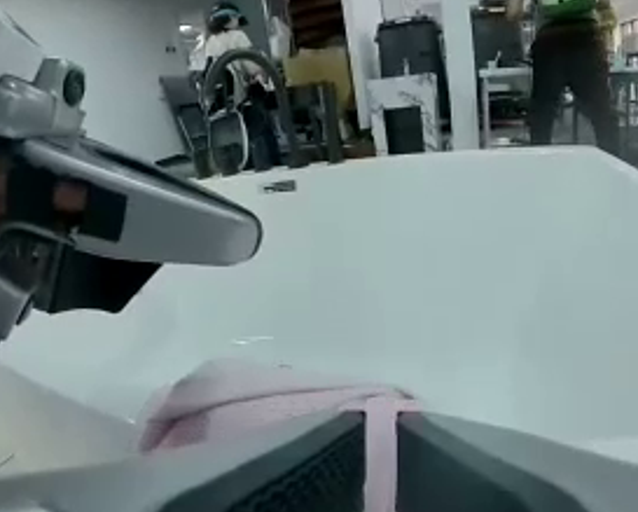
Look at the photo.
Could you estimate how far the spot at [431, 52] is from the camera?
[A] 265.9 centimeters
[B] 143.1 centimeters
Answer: A
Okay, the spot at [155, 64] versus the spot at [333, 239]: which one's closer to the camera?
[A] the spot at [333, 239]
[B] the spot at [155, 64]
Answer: A
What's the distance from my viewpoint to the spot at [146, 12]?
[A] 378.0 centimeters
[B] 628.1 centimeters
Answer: A
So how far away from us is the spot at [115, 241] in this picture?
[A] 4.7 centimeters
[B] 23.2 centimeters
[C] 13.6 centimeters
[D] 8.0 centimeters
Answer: C
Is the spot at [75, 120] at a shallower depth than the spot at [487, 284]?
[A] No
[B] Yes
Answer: B
